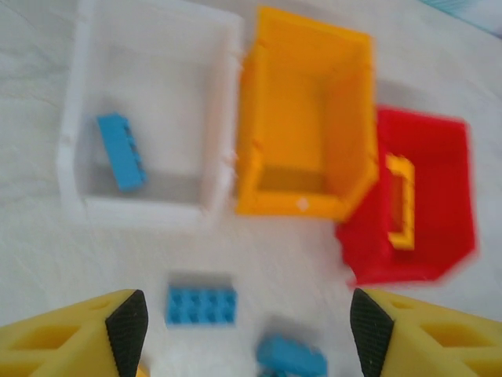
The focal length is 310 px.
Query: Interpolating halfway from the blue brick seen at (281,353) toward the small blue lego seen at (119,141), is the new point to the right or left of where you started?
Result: left
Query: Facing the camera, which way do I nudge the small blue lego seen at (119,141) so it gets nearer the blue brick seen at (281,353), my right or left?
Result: left
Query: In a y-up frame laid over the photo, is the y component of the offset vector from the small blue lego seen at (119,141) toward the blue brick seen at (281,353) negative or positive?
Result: negative
